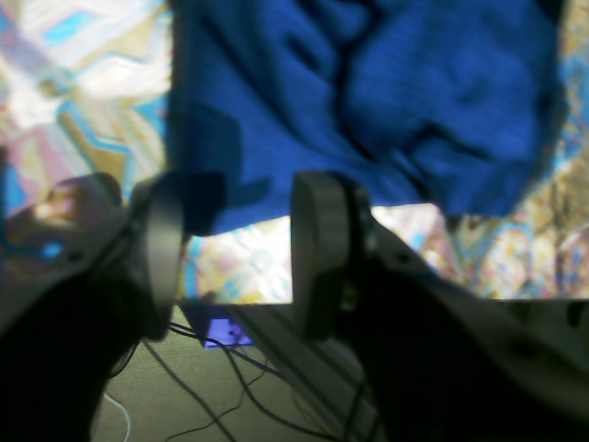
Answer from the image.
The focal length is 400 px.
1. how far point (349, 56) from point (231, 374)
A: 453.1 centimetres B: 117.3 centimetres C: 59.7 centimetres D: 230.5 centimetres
B
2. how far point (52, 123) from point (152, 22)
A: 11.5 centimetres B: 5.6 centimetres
B
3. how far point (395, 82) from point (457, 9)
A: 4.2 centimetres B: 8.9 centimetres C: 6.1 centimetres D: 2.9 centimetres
C
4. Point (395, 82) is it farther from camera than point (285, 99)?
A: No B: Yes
B
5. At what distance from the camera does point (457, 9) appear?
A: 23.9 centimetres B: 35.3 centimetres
A
